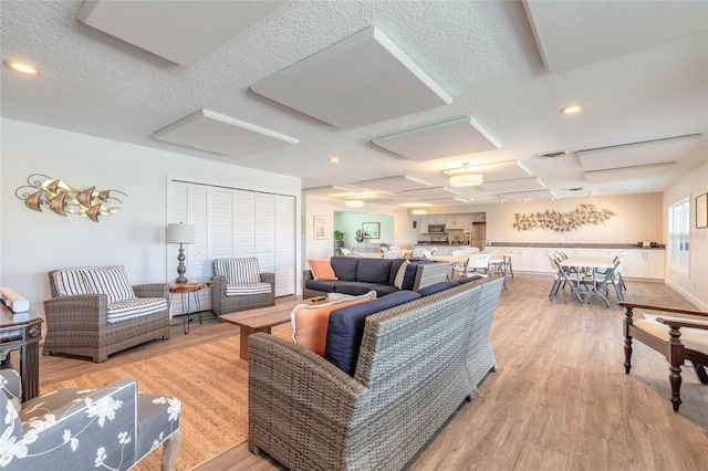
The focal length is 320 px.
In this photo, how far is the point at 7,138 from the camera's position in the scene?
330 centimetres

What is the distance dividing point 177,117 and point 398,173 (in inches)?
142

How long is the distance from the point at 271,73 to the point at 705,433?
11.8ft

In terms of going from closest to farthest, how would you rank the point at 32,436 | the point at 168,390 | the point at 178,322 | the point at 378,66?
the point at 32,436, the point at 378,66, the point at 168,390, the point at 178,322

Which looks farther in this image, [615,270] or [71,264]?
[615,270]

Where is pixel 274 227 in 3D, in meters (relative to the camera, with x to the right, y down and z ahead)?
(-1.48, -0.15, 6.02)

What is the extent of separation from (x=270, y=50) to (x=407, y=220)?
11631 millimetres

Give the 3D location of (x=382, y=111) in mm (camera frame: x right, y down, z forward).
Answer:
(240, -1059, 2748)

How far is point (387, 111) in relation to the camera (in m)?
2.75

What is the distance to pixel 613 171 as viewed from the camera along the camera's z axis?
17.4 feet

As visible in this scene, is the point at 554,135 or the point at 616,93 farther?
the point at 554,135

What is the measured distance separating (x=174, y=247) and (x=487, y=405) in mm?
4365

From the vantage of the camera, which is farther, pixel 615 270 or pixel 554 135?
pixel 615 270

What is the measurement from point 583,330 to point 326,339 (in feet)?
13.2

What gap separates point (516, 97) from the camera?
8.72ft

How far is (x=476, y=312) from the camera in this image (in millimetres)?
2254

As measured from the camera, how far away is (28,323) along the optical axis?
1.79 m

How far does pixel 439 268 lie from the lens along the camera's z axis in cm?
496

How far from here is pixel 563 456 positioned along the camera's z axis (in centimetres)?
177

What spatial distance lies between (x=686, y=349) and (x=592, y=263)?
403 centimetres

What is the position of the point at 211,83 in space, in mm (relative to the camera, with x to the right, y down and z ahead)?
(-1084, -1160, 2463)

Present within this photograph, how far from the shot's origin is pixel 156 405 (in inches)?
56.0

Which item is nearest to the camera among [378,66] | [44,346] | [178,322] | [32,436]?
[32,436]
